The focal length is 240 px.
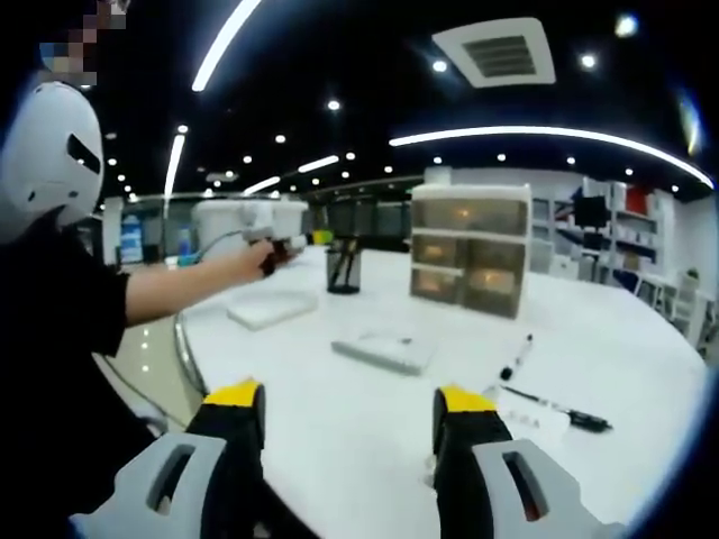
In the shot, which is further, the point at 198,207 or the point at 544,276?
the point at 544,276

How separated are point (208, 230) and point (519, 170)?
5.441 meters

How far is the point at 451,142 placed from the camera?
392.8cm

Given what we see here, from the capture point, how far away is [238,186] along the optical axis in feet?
17.739

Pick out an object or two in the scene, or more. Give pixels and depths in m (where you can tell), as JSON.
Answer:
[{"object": "black mesh pen cup", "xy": [343, 267]}, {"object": "marker", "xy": [519, 359], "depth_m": 0.229}, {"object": "table", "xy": [371, 449], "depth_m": 0.134}]

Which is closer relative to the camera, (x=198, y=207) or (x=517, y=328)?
(x=517, y=328)

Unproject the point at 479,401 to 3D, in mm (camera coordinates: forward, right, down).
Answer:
(83, 55, 53)

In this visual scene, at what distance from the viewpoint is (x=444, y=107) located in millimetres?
2651

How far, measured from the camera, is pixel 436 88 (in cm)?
222.1

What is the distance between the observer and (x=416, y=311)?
416mm

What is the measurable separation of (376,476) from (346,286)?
0.432 m

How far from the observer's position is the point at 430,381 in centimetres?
21.4

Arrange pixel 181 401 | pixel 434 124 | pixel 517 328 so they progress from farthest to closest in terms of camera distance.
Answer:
pixel 434 124, pixel 181 401, pixel 517 328

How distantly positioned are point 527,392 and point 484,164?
555.9 centimetres

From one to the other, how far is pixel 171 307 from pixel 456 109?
3893 mm

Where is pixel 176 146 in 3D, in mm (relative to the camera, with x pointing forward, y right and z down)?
(2964, -3203, -2401)

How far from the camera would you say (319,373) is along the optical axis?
231 millimetres

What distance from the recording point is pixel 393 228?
5.348 metres
